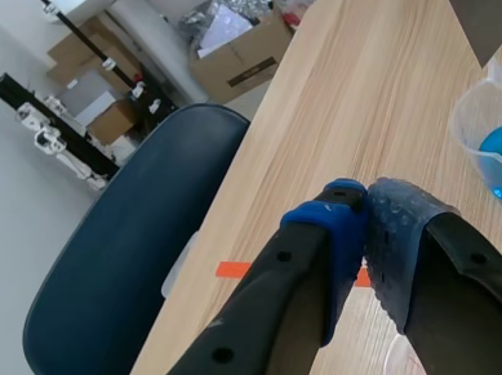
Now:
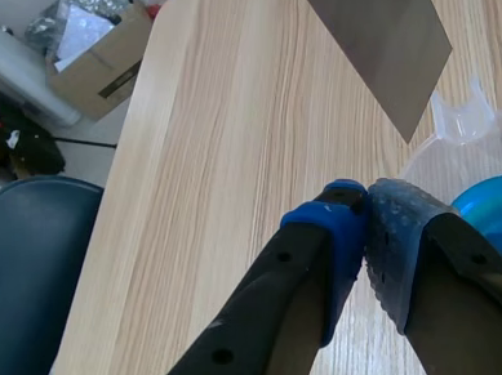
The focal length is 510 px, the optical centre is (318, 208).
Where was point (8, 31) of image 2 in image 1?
[164, 19]
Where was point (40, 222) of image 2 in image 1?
[205, 134]
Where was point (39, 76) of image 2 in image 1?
[182, 60]
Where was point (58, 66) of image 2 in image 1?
[200, 53]
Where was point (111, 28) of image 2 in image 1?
[250, 28]
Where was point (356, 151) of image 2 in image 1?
[439, 107]
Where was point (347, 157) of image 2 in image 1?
[431, 111]
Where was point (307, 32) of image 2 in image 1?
[420, 29]
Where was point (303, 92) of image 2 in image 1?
[409, 68]
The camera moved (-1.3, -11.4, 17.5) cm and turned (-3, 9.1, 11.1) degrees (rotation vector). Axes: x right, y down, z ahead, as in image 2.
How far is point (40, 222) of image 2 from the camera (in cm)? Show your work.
Same point in image 1: (205, 134)
Lens distortion: small
Corrected for the turn = (205, 134) rotated by (3, -9.1, -11.1) degrees = (99, 135)
Shift in y = 135 − 222 = -87 px
Pixels from centre = 135 − 208 = -73 px
Depth = (focal length × move down − pixels from centre × move ahead) ÷ shift = (510 × (-11.4) − (-73) × 17.5) ÷ (-87) = (-5814 − (-1277.5)) ÷ (-87) = -4536.5 ÷ (-87) = 52.1 cm
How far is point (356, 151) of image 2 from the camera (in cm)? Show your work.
Same point in image 1: (439, 107)
Lens distortion: small
Corrected for the turn = (439, 107) rotated by (3, -9.1, -11.1) degrees = (333, 68)
Shift in y = 68 − 151 = -83 px
Pixels from centre = 68 − 208 = -140 px
Depth = (focal length × move down − pixels from centre × move ahead) ÷ shift = (510 × (-11.4) − (-140) × 17.5) ÷ (-83) = (-5814 − (-2450)) ÷ (-83) = -3364 ÷ (-83) = 40.5 cm
